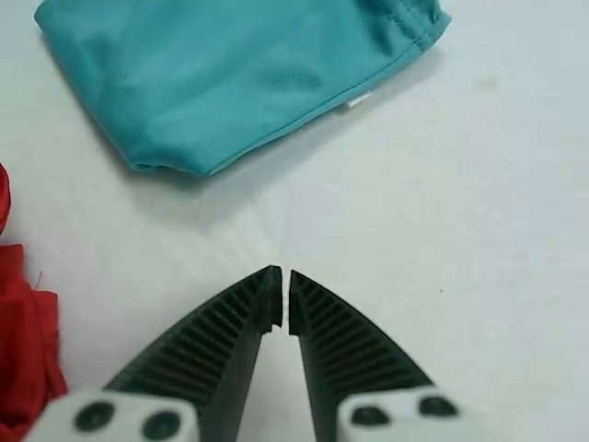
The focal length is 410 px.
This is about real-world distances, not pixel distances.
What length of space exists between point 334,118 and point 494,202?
0.076 metres

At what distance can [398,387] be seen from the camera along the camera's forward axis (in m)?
0.082

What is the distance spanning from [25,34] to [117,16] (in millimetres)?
70

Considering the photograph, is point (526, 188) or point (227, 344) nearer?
point (227, 344)

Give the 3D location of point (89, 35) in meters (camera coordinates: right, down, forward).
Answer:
(-0.098, -0.085, 0.191)

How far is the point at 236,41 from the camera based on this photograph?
0.179 meters

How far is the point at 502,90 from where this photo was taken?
0.181 m

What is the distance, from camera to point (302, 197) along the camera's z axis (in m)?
0.176

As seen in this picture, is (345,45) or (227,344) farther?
(345,45)

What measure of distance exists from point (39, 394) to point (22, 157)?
111 mm

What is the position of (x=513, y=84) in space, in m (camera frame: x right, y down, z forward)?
(0.091, -0.059, 0.181)

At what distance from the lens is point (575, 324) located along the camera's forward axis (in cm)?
15.0

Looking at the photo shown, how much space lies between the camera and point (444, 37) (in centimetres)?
19.2

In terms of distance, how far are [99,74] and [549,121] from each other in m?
0.194

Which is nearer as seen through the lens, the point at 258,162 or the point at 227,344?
the point at 227,344

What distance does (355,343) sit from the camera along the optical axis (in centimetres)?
9.8

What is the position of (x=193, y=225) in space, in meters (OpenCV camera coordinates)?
(-0.047, 0.002, 0.177)

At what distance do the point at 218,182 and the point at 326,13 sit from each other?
0.089 m

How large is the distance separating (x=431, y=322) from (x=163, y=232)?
11.5 cm

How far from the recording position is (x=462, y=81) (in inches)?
7.25

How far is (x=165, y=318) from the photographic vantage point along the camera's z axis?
16.6 cm
